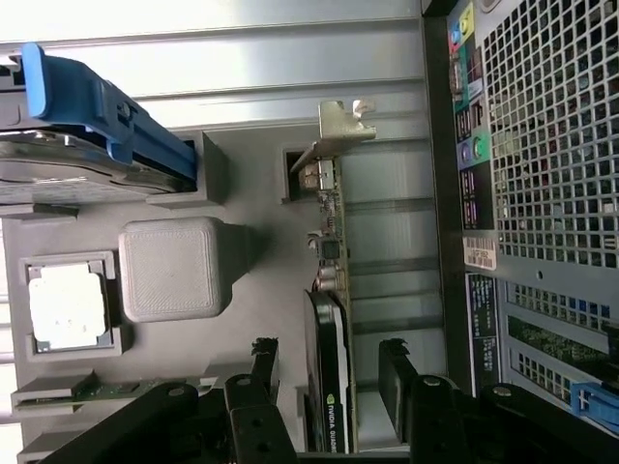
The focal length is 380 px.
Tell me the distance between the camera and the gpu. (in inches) 7.0 in
